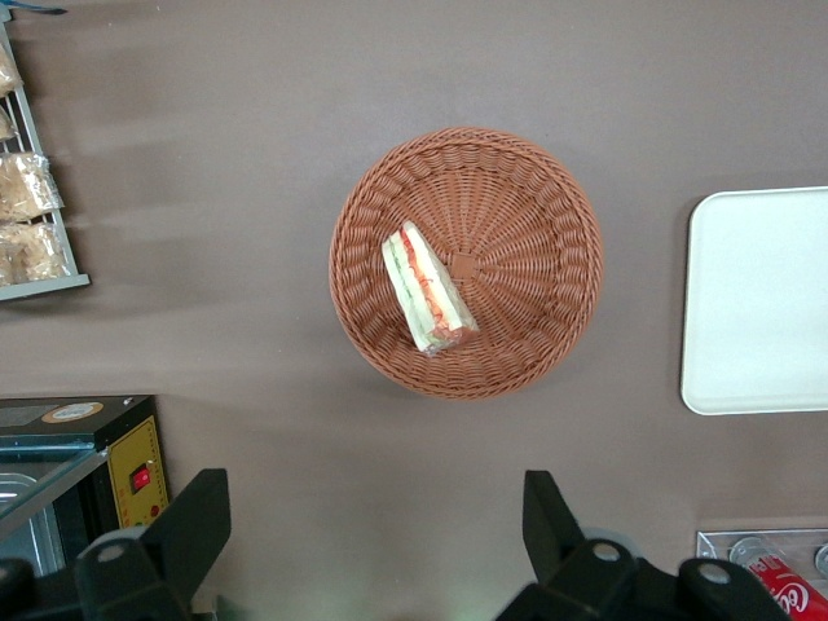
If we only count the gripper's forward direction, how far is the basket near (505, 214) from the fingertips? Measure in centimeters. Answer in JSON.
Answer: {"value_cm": 42.1}
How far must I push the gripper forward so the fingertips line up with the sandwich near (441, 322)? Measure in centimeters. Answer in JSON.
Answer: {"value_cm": 32.2}
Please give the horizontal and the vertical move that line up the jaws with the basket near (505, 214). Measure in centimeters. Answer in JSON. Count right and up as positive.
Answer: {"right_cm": 11.3, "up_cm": 10.0}
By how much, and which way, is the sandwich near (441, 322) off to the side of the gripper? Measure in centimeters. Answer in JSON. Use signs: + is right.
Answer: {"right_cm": 3.7}
